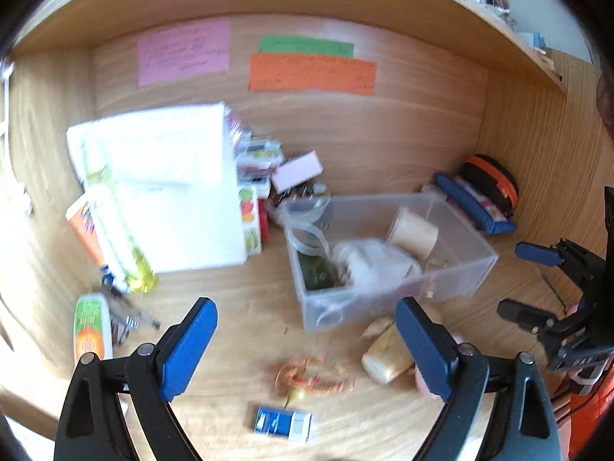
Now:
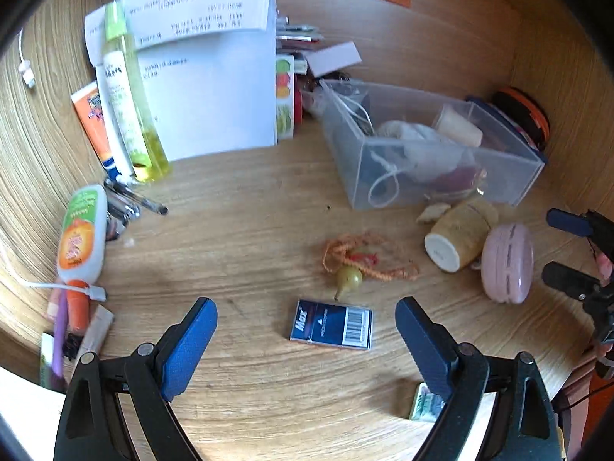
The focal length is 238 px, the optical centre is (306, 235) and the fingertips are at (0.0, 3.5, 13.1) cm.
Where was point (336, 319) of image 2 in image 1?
[285, 421]
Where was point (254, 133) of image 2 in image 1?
[225, 254]
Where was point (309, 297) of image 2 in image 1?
[267, 405]
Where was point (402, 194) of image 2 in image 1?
[350, 314]
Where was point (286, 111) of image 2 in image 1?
[253, 232]
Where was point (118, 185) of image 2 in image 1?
[115, 289]
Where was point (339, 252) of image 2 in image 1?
[287, 378]
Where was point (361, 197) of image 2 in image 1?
[310, 326]
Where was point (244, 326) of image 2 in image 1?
[223, 421]
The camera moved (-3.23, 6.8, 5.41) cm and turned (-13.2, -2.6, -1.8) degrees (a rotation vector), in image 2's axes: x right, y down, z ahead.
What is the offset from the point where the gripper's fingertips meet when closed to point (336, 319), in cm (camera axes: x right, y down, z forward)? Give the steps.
In image 1: (285, 421)
Lens distortion: too large to triangulate
Depth ~ 13.5 cm
Right of the camera ~ 1.8 cm
Down from the camera ~ 5.0 cm
From the fingertips = (right, down, depth) - fingertips = (1.8, 5.0, 13.5) - (0.0, 3.5, 13.1) = (1.8, 1.5, 0.4) cm
Would the fingertips close on that exact spot? maybe
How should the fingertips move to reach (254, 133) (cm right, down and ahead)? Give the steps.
In image 1: (225, 254)
Lens distortion: too large to triangulate
Depth ~ 25.5 cm
Right of the camera ~ -6.1 cm
Down from the camera ~ -11.9 cm
From the fingertips = (right, down, depth) - fingertips = (-6.1, -11.9, 25.5) - (0.0, 3.5, 13.1) = (-6.1, -15.4, 12.4) cm
Would the fingertips close on that exact spot? no
